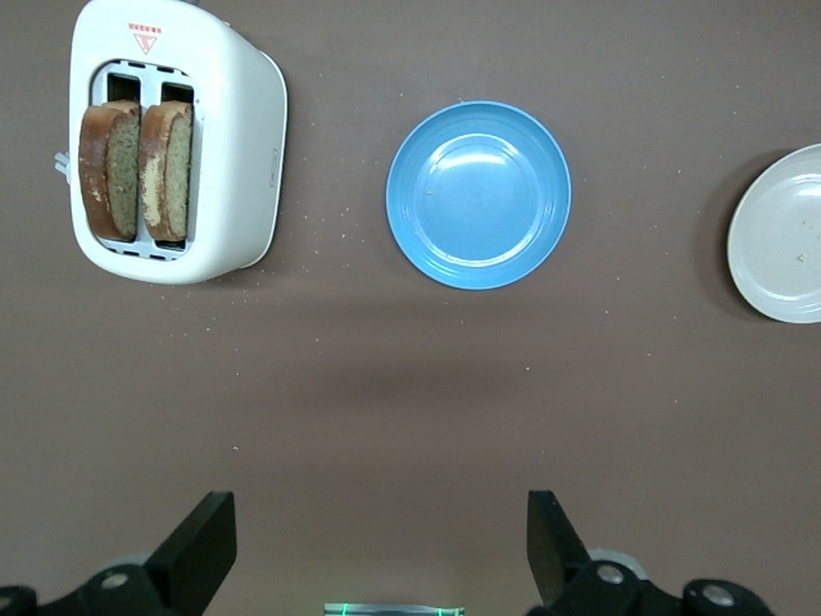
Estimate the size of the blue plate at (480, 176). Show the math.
Actual span: about 19.7 cm
Edge pixels: (478, 102), (478, 289)
Span in the image = 289 - 102 = 187 px
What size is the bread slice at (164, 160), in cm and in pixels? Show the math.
Actual span: about 10.2 cm
Edge pixels: (161, 240), (167, 102)
Span in the image = sqrt((167 - 161)^2 + (240 - 102)^2) = 138 px
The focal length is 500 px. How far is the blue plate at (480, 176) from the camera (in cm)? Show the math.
Distance = focal length * actual span / span in the image = 500 * 19.7 / 187 = 52.7 cm
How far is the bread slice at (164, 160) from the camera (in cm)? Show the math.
Distance = focal length * actual span / span in the image = 500 * 10.2 / 138 = 37.0 cm
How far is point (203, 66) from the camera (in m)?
0.38
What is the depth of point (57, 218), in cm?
56.1
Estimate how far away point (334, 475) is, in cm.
64.1
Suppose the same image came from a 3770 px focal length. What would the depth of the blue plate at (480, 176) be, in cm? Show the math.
Distance = focal length * actual span / span in the image = 3770 * 19.7 / 187 = 397.2 cm
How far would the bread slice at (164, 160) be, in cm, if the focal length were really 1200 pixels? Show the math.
Distance = focal length * actual span / span in the image = 1200 * 10.2 / 138 = 88.7 cm
